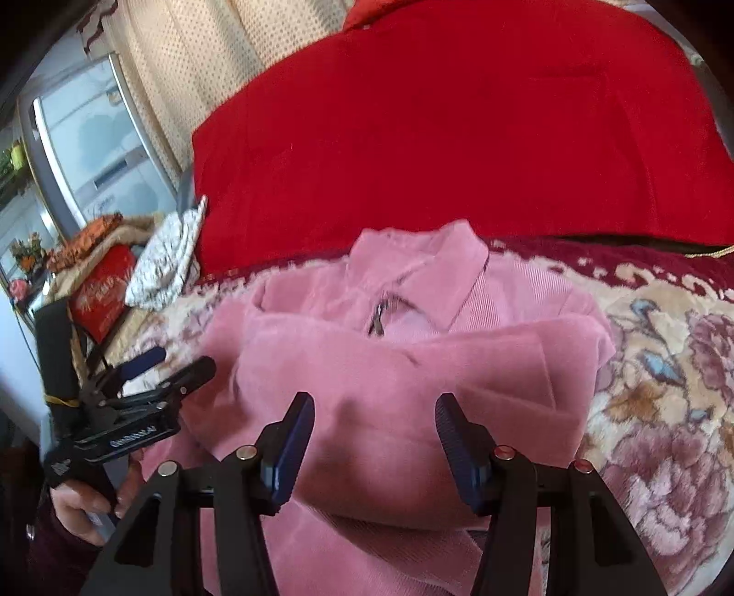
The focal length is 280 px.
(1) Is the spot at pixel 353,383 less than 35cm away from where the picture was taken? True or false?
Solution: true
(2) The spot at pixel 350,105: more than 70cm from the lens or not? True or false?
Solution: false
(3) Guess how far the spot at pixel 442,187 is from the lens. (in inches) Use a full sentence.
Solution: Relative to the camera, the spot at pixel 442,187 sits at a depth of 14.4in.
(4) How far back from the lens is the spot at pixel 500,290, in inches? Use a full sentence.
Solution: Along the camera's viewing axis, the spot at pixel 500,290 is 8.2in out.
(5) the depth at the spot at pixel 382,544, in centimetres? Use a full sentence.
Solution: From the viewpoint of this photo, the spot at pixel 382,544 is 9.4cm away.
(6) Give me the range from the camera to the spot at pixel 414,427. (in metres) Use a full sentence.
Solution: The spot at pixel 414,427 sits 0.129m from the camera.
